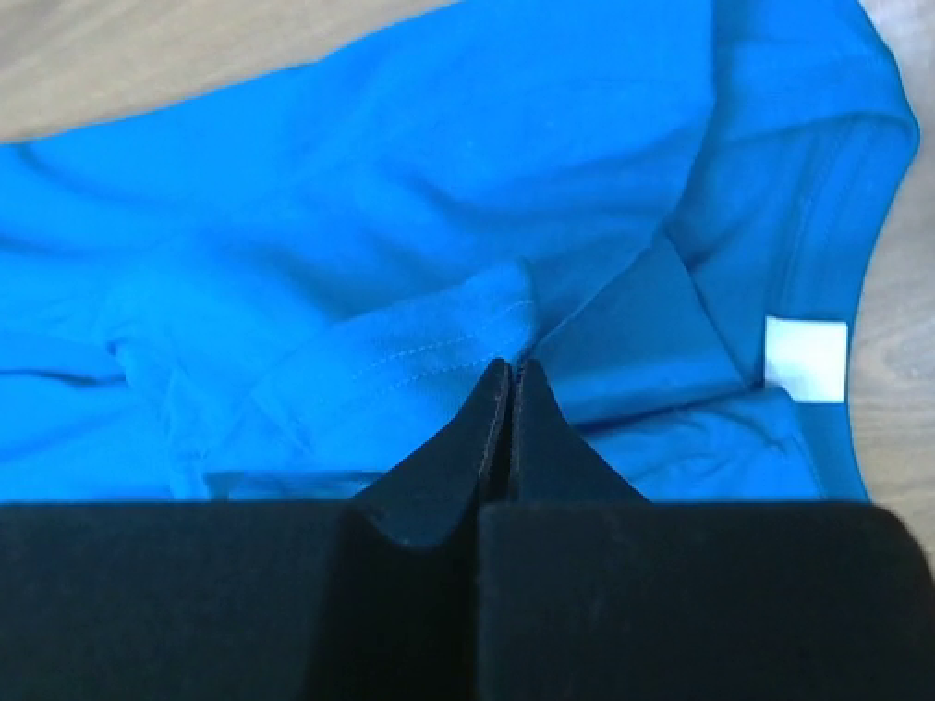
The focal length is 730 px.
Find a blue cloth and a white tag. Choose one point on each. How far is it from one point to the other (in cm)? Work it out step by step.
Blue cloth: at (640, 148), depth ≈ 21.5 cm
White tag: at (804, 350), depth ≈ 21.8 cm
Difference in the image plane ≈ 7.8 cm
Depth difference = 21.8 - 21.5 = 0.3 cm
Distance = sqrt(difference in the image plane^2 + depth difference^2) = sqrt(7.8^2 + 0.3^2) = 7.8 cm
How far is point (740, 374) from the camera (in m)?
0.220
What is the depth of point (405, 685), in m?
0.053
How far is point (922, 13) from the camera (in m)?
0.196
